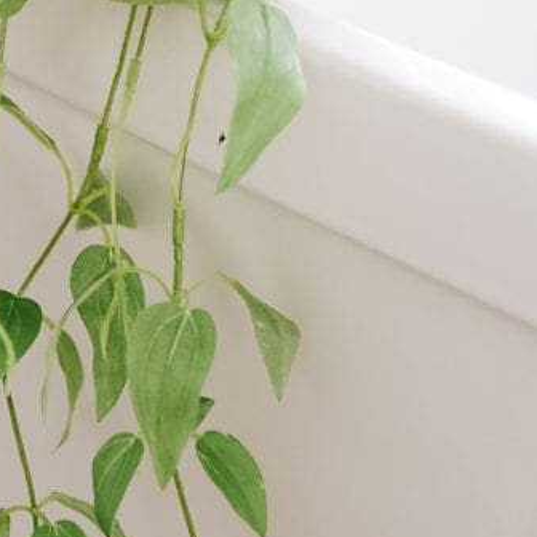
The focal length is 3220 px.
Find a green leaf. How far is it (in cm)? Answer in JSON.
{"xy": [259, 82], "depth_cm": 101.5}
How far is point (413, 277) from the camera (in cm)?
103.9
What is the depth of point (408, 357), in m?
1.051
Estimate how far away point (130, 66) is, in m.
1.069
